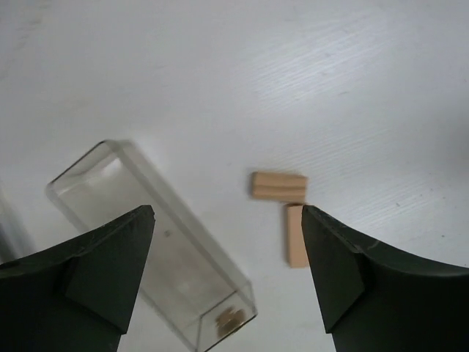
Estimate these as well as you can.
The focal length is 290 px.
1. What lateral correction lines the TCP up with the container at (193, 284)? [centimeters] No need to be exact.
5cm to the left
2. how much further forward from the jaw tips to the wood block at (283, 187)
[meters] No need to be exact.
about 0.11m
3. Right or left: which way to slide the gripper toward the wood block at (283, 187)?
right
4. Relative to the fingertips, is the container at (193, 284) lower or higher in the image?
lower
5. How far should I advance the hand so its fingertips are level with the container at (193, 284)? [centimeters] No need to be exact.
about 4cm
